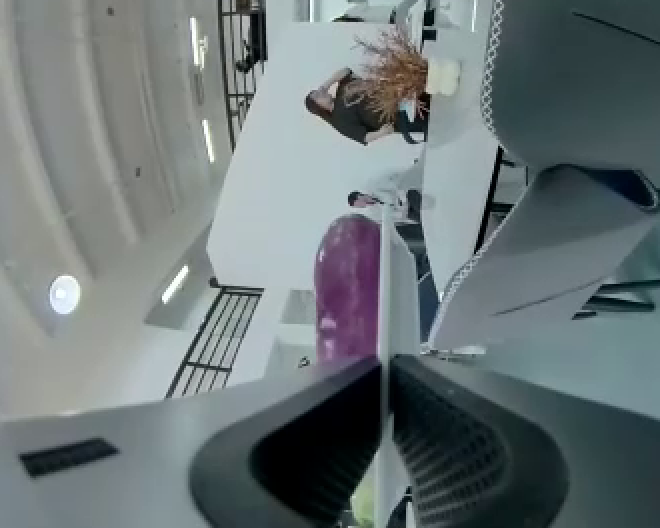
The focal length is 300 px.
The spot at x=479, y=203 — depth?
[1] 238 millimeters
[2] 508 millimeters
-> 2
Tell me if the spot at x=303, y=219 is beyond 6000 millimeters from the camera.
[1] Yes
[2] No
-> 2
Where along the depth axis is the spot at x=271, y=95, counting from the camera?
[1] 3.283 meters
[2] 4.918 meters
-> 1
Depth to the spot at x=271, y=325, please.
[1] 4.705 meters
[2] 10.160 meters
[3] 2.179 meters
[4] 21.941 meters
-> 1
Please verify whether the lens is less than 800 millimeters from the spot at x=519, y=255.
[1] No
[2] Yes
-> 2
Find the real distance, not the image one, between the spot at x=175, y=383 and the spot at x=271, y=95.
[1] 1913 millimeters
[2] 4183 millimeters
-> 2
